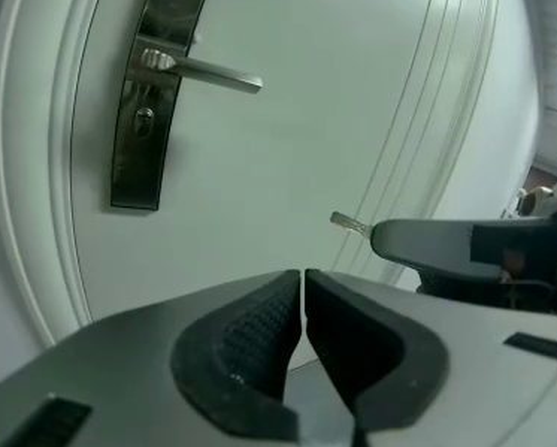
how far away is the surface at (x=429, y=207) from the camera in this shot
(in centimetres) Looks like 70.4cm.
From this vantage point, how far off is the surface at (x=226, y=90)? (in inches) The surface at (x=226, y=90) sits about 10.6in away.
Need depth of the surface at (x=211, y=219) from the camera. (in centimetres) 37.3cm, roughly.
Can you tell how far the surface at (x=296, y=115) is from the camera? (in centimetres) It's roughly 33.3cm from the lens.
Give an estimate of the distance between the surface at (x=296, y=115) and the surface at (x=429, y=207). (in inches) They're about 25.2in apart.
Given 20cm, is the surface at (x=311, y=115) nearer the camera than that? no
